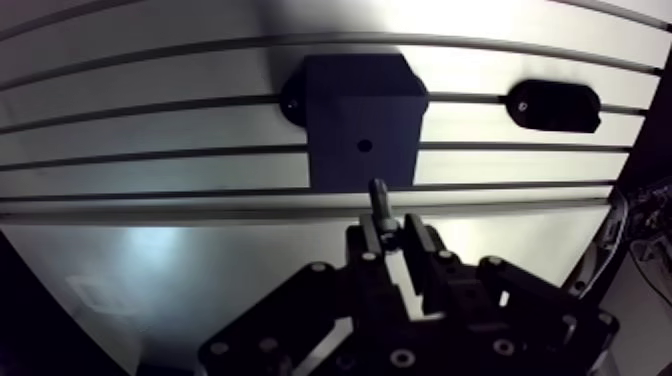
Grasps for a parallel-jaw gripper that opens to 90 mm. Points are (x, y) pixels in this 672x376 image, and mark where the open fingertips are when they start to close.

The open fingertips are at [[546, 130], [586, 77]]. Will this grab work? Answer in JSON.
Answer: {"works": true}

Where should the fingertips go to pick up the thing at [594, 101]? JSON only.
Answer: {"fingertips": [[549, 136], [568, 69]]}

